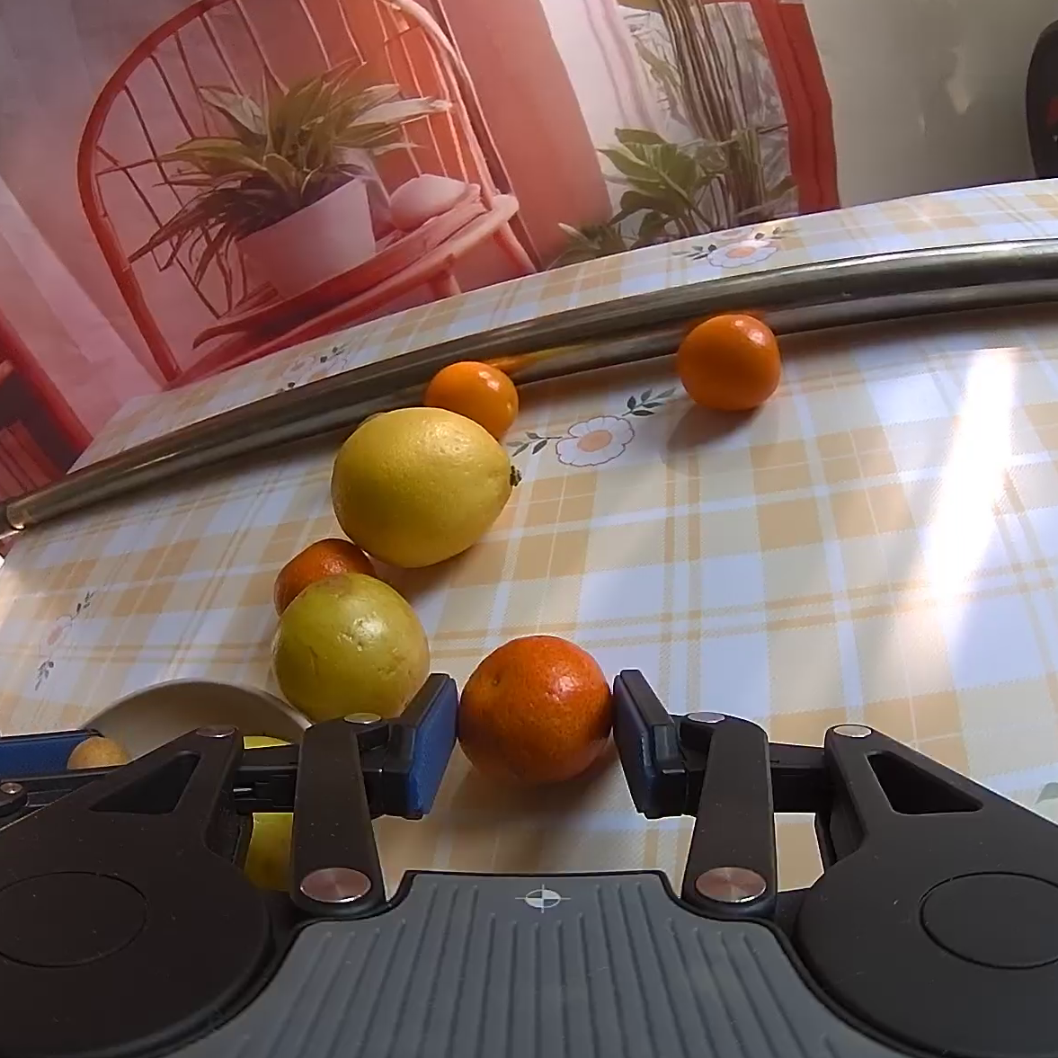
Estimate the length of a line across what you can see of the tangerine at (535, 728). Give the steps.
Actual size ≈ 3.1 cm
Endpoints: (535, 635), (535, 783)
Apparent size = 783 - 635 = 148 px
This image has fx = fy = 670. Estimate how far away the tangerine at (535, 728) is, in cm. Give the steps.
Distance = focal length · actual size / apparent size = 670 · 3.1 / 148 = 14.0 cm
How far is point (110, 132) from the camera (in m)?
0.456
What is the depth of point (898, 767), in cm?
7.7
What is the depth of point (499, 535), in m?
0.243
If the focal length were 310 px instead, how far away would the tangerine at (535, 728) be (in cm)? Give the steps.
Distance = focal length · actual size / apparent size = 310 · 3.1 / 148 = 6.5 cm
